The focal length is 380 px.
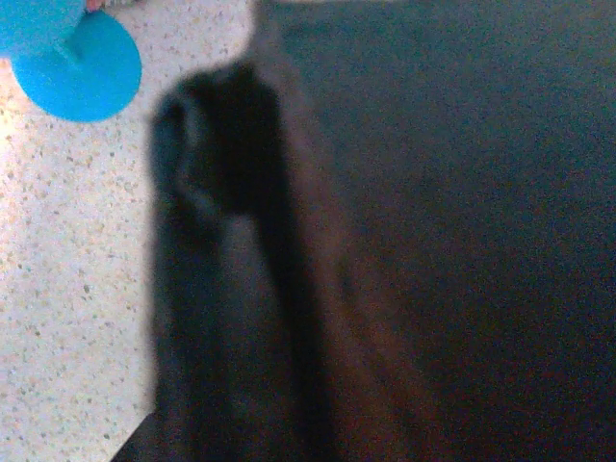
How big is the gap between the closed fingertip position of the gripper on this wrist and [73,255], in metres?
0.22

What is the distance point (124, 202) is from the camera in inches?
9.93

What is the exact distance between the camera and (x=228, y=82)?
0.26 m

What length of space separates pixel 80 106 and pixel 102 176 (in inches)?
1.82

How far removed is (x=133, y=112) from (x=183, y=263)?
10.7cm

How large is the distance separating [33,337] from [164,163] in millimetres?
143

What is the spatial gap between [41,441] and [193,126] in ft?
0.77

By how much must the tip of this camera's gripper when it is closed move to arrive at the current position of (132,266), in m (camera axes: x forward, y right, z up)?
(0.163, -0.122, 0.010)

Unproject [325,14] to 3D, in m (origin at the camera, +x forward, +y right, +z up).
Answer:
(0.270, 0.013, 0.157)

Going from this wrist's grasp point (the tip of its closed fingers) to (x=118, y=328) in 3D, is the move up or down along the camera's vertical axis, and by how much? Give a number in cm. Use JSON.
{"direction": "down", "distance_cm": 3.4}

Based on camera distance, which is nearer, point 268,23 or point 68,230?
point 68,230

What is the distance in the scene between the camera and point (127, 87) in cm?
24.6

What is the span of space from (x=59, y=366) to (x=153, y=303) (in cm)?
7.2

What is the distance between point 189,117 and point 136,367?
0.18 meters

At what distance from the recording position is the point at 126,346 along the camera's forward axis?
0.849ft

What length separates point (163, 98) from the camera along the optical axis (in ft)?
0.83

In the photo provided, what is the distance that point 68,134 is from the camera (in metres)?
0.24

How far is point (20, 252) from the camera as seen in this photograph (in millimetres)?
239

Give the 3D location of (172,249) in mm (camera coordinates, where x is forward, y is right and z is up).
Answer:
(261, -94, -13)

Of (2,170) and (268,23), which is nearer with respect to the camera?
(2,170)

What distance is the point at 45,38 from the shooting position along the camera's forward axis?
0.15m

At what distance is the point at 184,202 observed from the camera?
26.0 centimetres

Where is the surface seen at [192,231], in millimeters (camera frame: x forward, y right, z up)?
(261, -81, -1)
